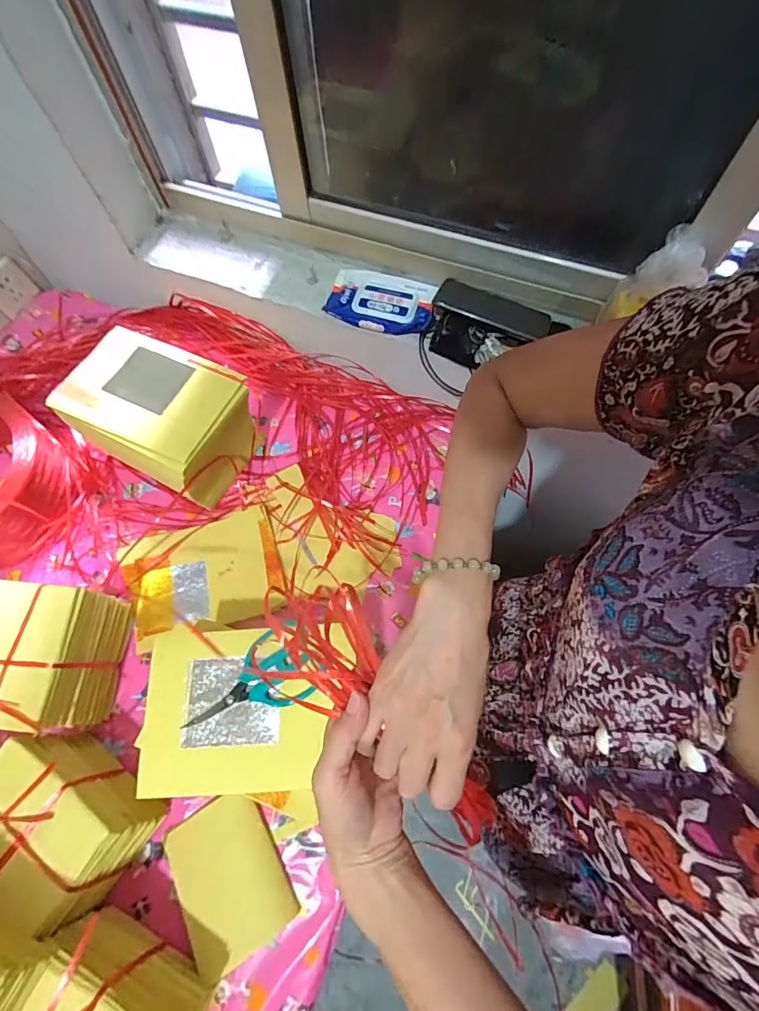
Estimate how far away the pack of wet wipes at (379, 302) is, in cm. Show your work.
Endpoints: (331, 291), (432, 316)
True span ≈ 16.4 cm
Span in pixels = sqrt((432 - 331)^2 + (316 - 291)^2) = 104 px
Focal length ≈ 450 px
Distance from the camera = focal length * true span / span in pixels = 450 * 16.4 / 104 = 71.0 cm
